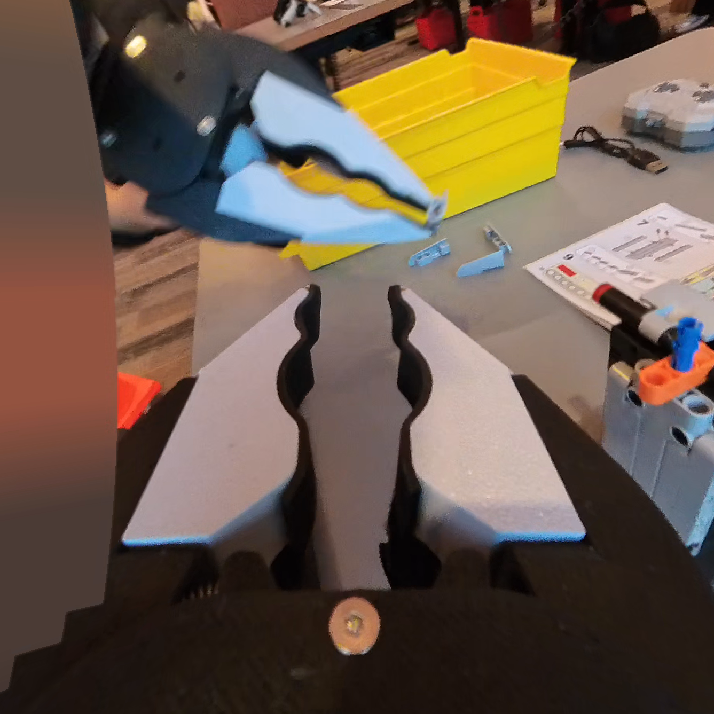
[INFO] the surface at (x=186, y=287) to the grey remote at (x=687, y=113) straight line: 200.3 cm
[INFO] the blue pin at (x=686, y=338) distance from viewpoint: 10.8 cm
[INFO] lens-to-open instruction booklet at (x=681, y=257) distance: 28.7 cm
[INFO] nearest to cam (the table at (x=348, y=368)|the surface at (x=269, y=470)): The surface at (x=269, y=470)
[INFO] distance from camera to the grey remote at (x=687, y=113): 35.7 cm
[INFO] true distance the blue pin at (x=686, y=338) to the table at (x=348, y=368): 22.8 cm
